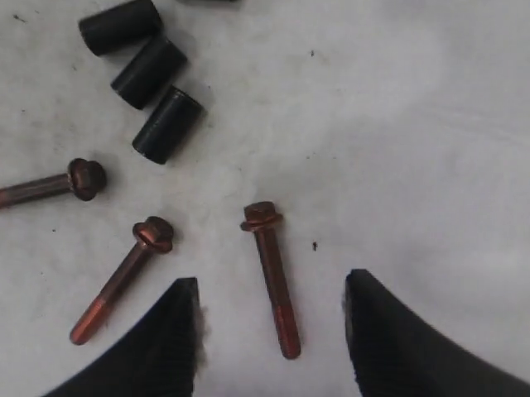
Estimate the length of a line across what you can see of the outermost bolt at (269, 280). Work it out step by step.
True size ≈ 7.1 cm
Edges: (258, 202), (279, 343)
Apparent size = sqrt((279 - 258)^2 + (343 - 202)^2) = 143 px
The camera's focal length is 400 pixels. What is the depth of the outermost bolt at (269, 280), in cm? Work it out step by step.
Distance from the camera = focal length * true size / apparent size = 400 * 7.1 / 143 = 19.9 cm
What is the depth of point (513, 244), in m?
0.19
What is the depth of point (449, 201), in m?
0.19
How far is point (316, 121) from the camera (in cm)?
19.2
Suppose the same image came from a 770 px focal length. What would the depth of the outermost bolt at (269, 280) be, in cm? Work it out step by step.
Distance from the camera = focal length * true size / apparent size = 770 * 7.1 / 143 = 38.2 cm
